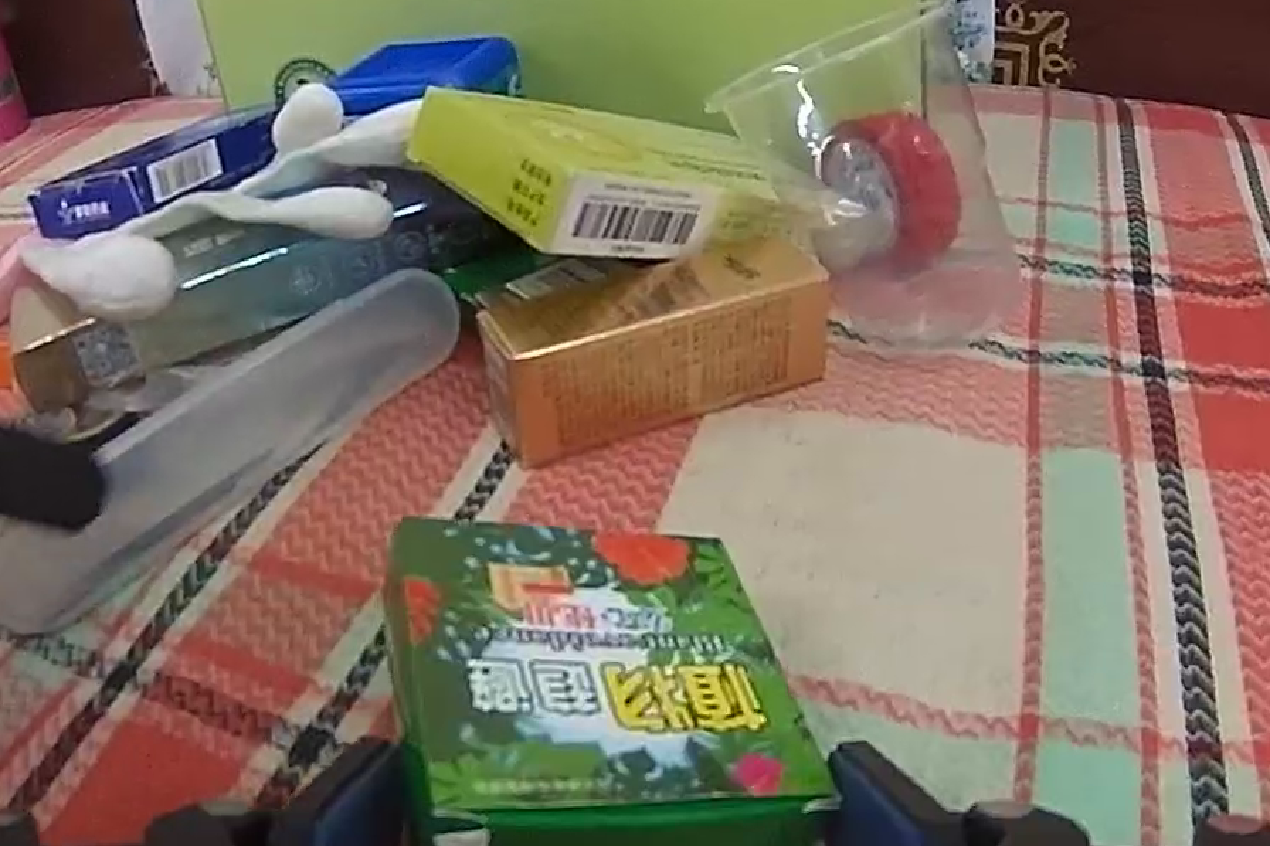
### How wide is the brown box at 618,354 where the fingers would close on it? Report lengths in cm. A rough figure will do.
To grasp the brown box at 618,354, the gripper must open about 4 centimeters.

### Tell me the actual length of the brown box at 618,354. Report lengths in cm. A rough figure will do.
In the real world, the longest dimension of the brown box at 618,354 is about 8 centimeters.

